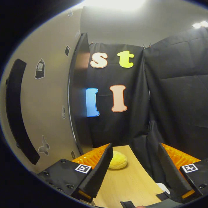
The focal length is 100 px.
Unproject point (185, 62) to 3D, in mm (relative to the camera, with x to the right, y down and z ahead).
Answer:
(513, -346, 384)

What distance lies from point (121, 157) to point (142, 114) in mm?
507

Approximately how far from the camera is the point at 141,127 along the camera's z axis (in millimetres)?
801

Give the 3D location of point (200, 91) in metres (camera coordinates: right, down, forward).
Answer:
(0.534, -0.094, 0.300)

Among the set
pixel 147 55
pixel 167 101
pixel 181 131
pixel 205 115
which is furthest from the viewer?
pixel 147 55

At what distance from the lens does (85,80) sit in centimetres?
63.8

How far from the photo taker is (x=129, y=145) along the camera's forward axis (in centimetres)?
83.6

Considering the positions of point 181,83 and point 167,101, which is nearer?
point 181,83

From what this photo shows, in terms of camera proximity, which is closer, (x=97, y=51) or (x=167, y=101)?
(x=167, y=101)

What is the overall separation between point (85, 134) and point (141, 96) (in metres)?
0.632

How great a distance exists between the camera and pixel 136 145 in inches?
31.75

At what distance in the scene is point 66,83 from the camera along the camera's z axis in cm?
33.1

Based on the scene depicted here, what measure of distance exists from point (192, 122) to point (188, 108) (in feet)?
0.370

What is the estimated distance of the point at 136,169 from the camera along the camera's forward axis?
0.399 meters

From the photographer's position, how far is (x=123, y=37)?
0.920 m

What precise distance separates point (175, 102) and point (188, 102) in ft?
0.332

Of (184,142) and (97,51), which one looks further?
(97,51)

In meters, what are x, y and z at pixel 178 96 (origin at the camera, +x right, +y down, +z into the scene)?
(0.484, -0.064, 0.463)

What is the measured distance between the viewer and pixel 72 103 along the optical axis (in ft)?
1.198

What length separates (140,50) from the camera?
872 millimetres

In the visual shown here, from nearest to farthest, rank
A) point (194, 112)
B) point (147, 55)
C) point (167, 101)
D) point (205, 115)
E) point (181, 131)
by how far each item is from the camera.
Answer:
point (205, 115) → point (194, 112) → point (181, 131) → point (167, 101) → point (147, 55)

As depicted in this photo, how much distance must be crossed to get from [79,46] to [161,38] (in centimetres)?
105.8

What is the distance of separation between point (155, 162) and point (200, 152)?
0.505 m
